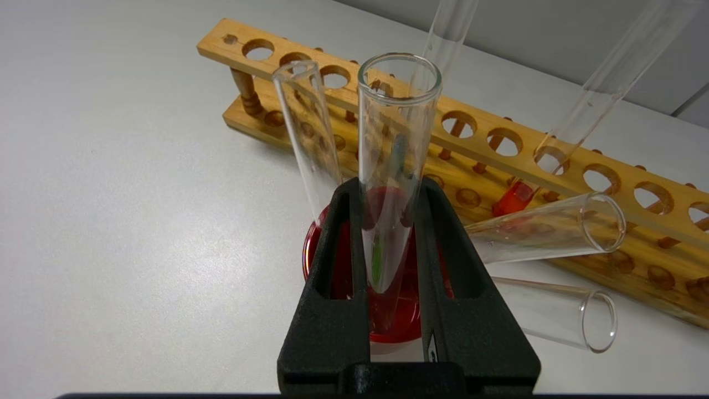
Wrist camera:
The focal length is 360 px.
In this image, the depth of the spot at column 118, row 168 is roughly 30.0 cm.
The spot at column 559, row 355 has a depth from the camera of 24.4 cm.
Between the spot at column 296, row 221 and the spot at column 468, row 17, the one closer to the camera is the spot at column 468, row 17.
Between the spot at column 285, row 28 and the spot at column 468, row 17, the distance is 29.3 cm.
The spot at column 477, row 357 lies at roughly 7.8 cm from the camera.
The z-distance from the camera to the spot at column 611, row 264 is 26.6 cm.
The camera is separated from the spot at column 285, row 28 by 40.3 cm.
